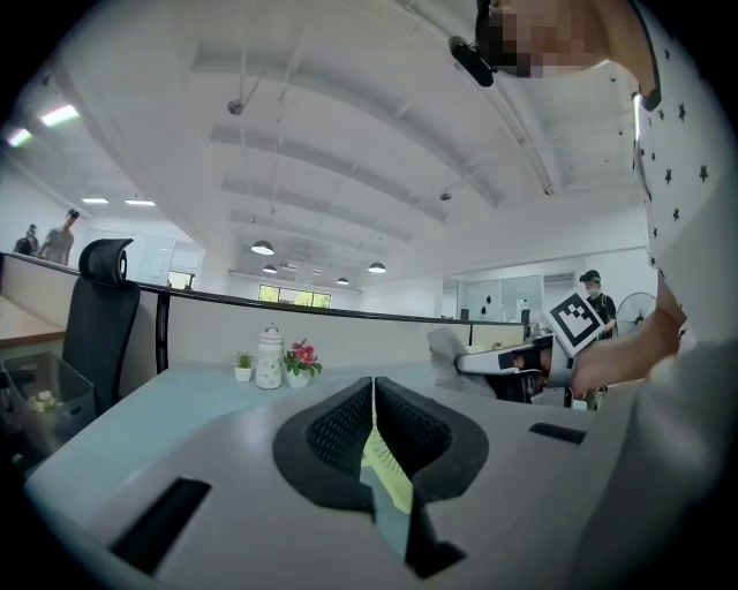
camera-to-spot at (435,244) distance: 4.68 metres
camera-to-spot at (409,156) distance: 2.51 metres
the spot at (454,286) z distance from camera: 5.34 metres
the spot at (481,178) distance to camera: 2.54 metres
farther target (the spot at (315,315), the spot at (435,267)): the spot at (435,267)
